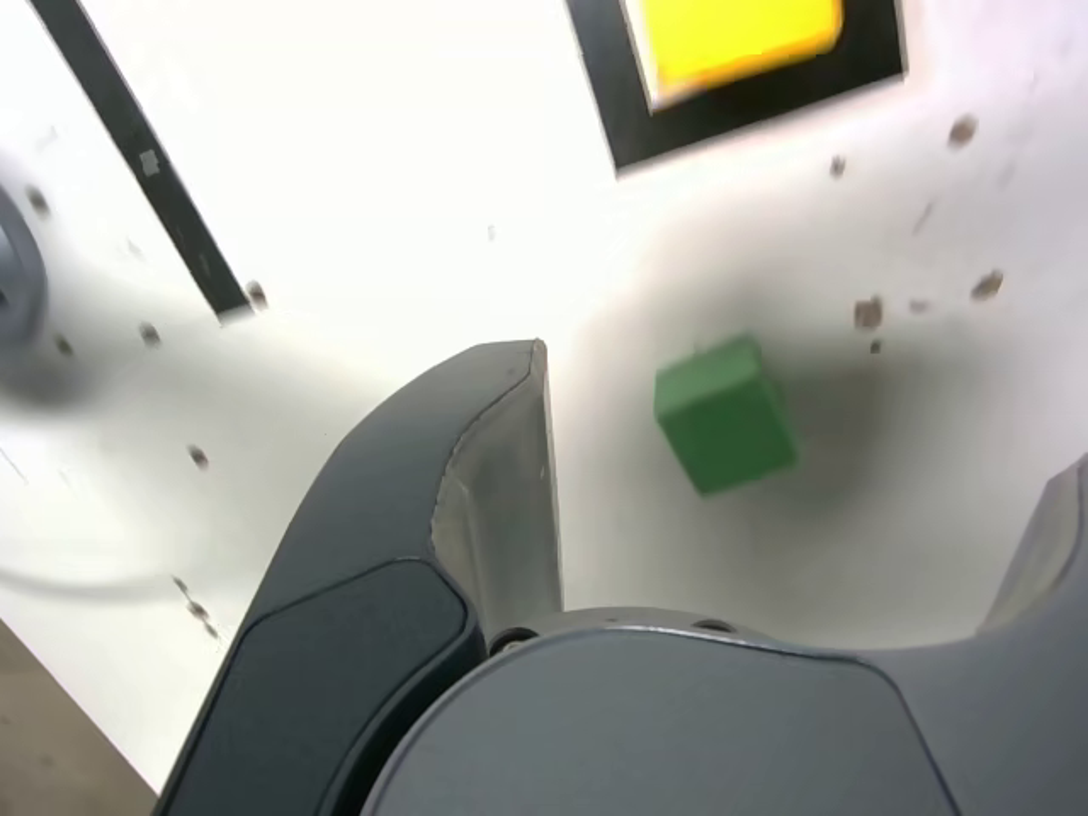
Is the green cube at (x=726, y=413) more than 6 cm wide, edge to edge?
no
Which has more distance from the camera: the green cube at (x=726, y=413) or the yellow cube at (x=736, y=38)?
the green cube
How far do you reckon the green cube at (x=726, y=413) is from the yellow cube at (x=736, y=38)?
approximately 0.120 m
